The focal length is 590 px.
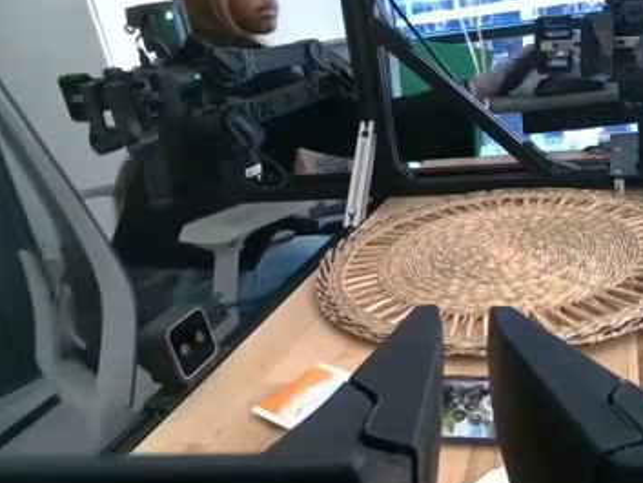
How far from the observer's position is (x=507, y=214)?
26.07 inches

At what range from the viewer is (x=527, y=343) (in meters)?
0.084

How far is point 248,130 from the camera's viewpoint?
86.9 centimetres

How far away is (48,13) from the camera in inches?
97.32

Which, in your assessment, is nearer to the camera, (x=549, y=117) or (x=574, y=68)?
(x=574, y=68)

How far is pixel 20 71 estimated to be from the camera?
101.34 inches

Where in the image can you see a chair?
(30, 261)

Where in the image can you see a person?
[250,4]

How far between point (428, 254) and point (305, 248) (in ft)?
0.657

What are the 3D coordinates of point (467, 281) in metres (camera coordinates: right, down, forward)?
(0.133, 0.037, 0.528)

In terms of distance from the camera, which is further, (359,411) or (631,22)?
(631,22)

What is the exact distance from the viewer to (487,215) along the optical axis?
0.669 metres

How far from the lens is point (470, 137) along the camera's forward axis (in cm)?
83.2

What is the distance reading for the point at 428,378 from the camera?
0.247ft

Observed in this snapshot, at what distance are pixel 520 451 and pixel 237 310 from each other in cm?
49.8

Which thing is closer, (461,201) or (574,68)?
(574,68)

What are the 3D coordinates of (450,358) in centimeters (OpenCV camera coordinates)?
(9.6, 8.6, 43.0)

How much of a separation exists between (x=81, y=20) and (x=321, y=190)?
199.5 cm
